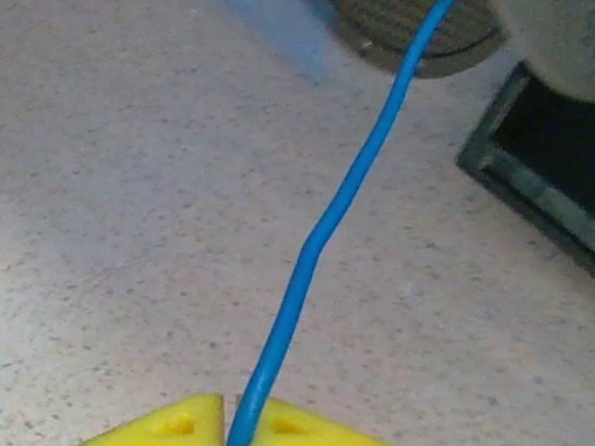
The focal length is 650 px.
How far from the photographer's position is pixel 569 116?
41.3 cm

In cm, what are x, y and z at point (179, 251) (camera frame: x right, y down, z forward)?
(-7.7, 1.9, 41.7)

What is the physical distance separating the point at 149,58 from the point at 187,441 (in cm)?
45.2

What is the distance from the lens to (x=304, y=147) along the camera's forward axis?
0.435m

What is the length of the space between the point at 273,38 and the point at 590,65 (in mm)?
325

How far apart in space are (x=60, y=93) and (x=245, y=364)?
10.38 inches

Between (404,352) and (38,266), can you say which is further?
(38,266)

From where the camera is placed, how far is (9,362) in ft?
1.316

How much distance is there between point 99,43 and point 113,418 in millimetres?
294

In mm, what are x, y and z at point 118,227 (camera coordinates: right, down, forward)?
(-122, 3, 431)

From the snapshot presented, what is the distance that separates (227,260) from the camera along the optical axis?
1.345ft

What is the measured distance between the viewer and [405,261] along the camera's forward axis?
1.291 ft

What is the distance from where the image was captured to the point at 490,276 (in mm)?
383

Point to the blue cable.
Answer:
[352, 175]

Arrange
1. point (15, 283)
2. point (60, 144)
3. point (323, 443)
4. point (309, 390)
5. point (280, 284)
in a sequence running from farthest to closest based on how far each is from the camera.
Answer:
point (60, 144), point (15, 283), point (280, 284), point (309, 390), point (323, 443)

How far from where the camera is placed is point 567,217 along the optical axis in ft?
1.158

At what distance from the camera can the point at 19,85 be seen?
0.499 meters

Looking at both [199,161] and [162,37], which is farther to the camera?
[162,37]
